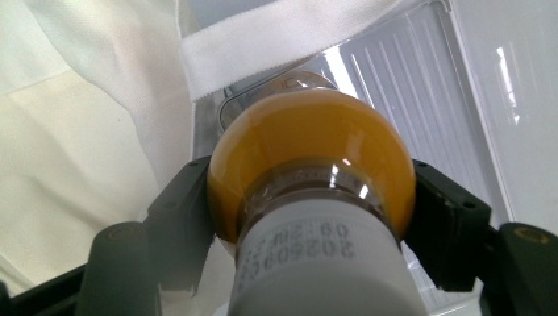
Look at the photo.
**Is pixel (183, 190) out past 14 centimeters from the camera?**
No

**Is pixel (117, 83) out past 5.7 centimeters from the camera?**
Yes

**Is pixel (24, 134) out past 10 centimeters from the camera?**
Yes

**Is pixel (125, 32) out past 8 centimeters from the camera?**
Yes

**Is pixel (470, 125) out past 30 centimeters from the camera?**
No

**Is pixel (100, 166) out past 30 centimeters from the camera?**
No

